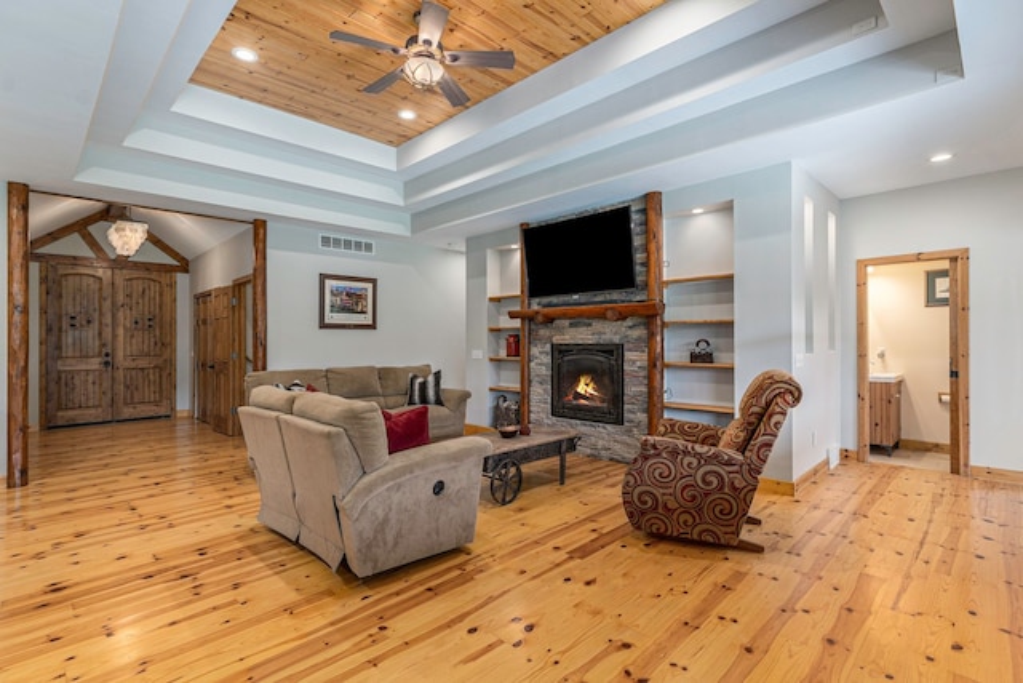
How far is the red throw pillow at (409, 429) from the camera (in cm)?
294.5
